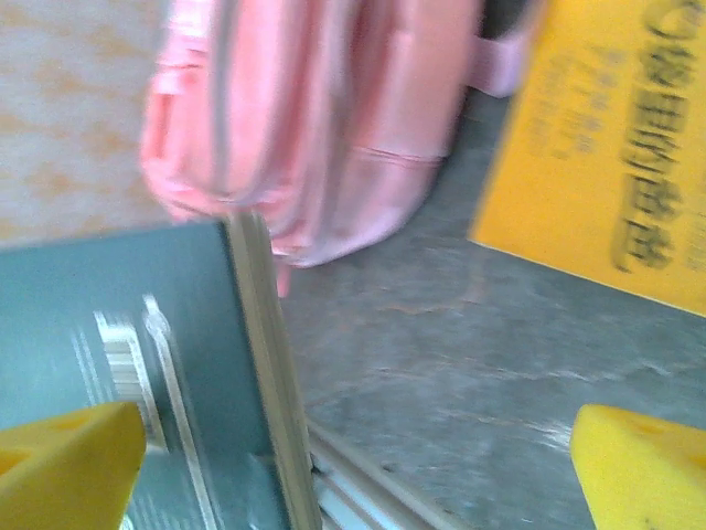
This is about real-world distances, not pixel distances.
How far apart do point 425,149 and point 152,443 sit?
0.194 meters

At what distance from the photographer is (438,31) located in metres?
0.209

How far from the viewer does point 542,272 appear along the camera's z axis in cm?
20.4

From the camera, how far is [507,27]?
0.715 feet

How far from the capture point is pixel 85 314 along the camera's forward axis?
0.308ft

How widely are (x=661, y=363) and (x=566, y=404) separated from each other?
0.045 m

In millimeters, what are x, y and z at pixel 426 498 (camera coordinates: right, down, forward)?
(42, 146, 264)

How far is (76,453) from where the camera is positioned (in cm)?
7.3

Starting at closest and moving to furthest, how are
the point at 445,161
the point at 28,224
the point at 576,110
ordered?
the point at 576,110
the point at 445,161
the point at 28,224

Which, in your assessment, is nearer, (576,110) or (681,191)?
(681,191)

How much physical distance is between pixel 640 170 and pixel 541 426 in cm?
12.1

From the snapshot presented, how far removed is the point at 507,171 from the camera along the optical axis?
20.2cm

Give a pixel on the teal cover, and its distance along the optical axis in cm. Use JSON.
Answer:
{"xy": [132, 331], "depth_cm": 9.2}

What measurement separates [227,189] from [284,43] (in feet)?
0.378

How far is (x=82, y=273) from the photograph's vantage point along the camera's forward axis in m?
0.092

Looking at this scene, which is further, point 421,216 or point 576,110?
point 421,216

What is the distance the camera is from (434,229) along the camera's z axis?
10.46 inches

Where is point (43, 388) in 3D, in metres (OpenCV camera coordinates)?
(-0.074, 0.030, 0.101)
